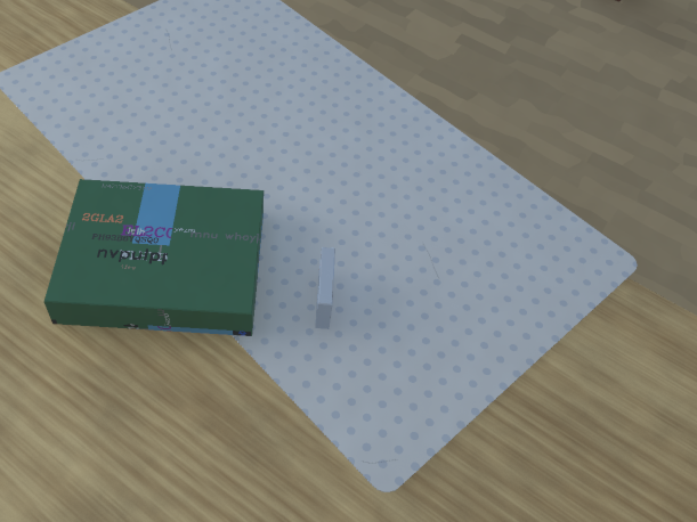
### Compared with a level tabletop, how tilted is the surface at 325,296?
Around 0°

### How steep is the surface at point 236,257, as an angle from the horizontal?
Around 0°

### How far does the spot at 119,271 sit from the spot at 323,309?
Around 16.2 cm

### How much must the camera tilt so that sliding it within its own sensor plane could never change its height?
Around 37°

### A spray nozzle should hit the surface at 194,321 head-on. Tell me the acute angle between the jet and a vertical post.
Around 90°

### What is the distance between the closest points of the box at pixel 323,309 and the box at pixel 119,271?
Around 4.9 cm

